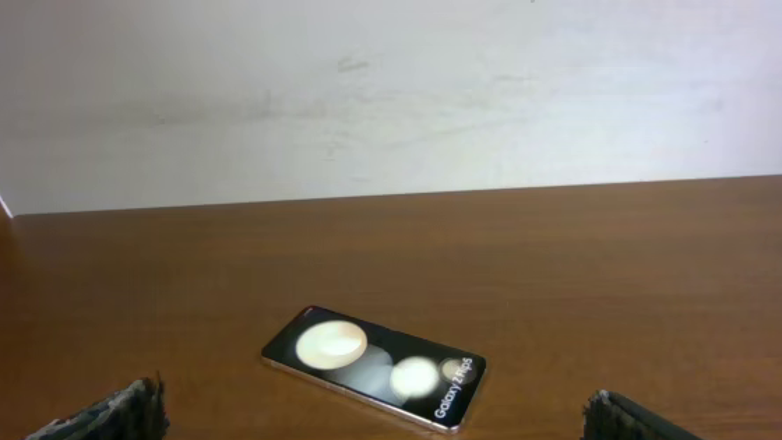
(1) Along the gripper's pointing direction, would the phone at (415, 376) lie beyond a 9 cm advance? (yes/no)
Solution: yes
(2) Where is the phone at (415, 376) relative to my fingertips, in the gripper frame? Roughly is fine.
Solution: In the end effector's frame, the offset from the fingertips to the phone at (415, 376) is 2 cm right, 15 cm down and 18 cm forward.
